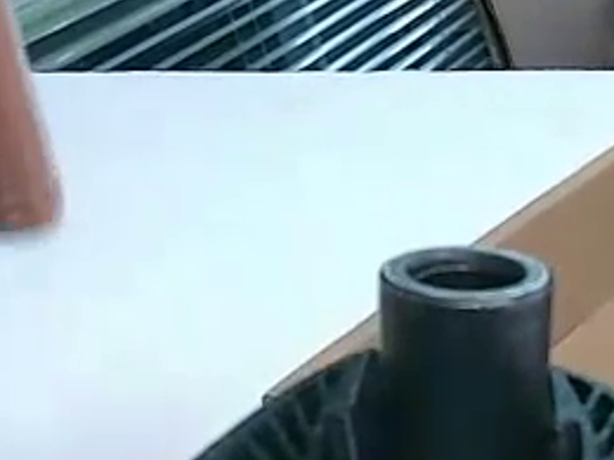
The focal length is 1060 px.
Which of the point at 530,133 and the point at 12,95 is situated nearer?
the point at 12,95

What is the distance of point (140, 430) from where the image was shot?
0.31m

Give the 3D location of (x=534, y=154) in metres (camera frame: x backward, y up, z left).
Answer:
(-0.398, 0.029, -0.086)

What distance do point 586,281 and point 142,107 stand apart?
32.6 centimetres

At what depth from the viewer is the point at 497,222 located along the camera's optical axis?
1.184 feet

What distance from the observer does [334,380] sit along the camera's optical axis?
12.0cm

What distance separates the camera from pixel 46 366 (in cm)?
36.0

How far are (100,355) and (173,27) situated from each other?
2.187 feet

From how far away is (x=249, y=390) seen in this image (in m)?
0.32

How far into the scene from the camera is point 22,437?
32.8 cm

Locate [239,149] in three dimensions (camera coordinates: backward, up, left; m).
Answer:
(-0.479, 0.035, 0.029)

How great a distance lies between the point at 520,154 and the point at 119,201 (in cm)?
17.0

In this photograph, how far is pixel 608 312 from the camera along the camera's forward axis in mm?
292

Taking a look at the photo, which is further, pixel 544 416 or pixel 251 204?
pixel 251 204

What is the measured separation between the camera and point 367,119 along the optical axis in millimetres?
472

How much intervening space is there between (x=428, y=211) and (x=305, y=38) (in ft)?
2.44

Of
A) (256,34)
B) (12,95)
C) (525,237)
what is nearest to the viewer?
(12,95)
